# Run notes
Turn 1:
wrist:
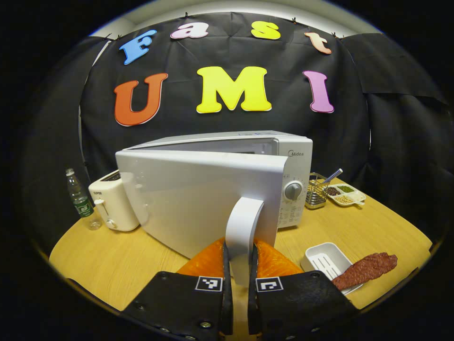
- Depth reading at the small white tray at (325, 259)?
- Maybe 19.1 centimetres.
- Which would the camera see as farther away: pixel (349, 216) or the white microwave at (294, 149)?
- I'd go with pixel (349, 216).
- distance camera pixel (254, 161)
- I'd estimate 11.6 centimetres.
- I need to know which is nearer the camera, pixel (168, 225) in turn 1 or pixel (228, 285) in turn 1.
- Pixel (228, 285) in turn 1, it seems.
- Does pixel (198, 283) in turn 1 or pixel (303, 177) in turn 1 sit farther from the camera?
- The more distant is pixel (303, 177) in turn 1.
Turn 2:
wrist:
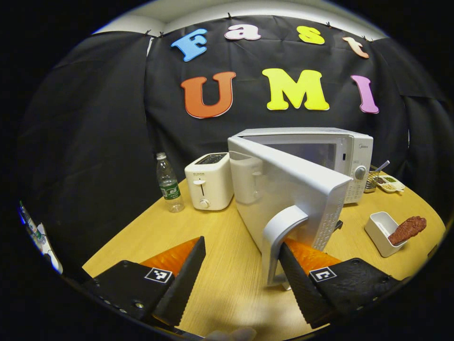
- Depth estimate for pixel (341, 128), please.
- Looks like 59.9 centimetres.
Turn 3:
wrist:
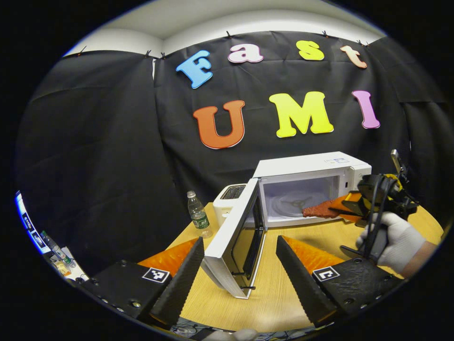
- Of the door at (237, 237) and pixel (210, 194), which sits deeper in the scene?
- The more distant is pixel (210, 194).
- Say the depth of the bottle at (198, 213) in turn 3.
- About 49.4 centimetres from the camera.
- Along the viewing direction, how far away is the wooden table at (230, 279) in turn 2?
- Maybe 21.0 centimetres.
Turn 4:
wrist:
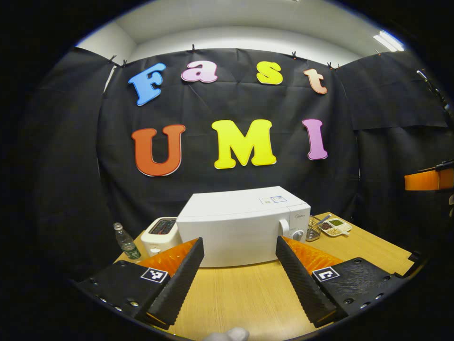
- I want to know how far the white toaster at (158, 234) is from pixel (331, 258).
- They're about 46.4 centimetres apart.
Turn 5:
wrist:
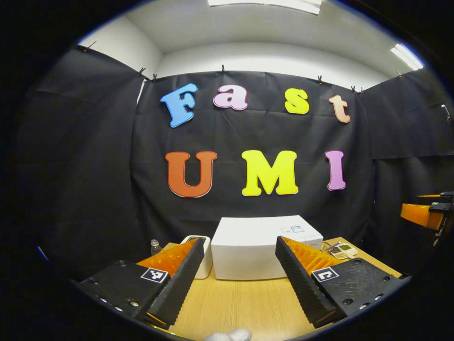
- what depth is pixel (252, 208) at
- That's 82.2 centimetres.
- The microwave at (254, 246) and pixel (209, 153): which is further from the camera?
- Pixel (209, 153), it's more distant.
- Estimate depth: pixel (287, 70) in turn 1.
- 56.6 centimetres, roughly.
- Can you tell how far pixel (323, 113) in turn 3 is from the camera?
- About 66.3 centimetres from the camera.
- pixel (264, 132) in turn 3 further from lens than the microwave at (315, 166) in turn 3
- yes
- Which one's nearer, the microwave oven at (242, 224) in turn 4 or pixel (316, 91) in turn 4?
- Looks like the microwave oven at (242, 224) in turn 4.
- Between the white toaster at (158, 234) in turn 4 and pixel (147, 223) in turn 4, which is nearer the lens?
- The white toaster at (158, 234) in turn 4, by the look of it.
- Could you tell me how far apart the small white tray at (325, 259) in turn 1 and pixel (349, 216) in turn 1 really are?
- It comes to 22.2 centimetres.
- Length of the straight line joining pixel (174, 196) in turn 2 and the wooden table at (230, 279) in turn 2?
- That's roughly 31.4 centimetres.
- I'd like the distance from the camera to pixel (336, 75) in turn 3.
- 56.1 centimetres or so.
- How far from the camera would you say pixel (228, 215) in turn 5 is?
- About 81.3 centimetres from the camera.
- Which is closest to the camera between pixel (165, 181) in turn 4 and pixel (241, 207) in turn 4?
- The closer one is pixel (241, 207) in turn 4.
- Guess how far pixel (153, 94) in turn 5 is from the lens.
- Pixel (153, 94) in turn 5 sits about 83.2 centimetres away.
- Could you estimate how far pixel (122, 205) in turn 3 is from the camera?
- About 62.3 centimetres from the camera.
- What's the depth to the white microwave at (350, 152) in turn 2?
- 29.2 centimetres from the camera.
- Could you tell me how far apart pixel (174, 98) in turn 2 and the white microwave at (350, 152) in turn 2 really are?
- About 83.1 centimetres, straight-line.
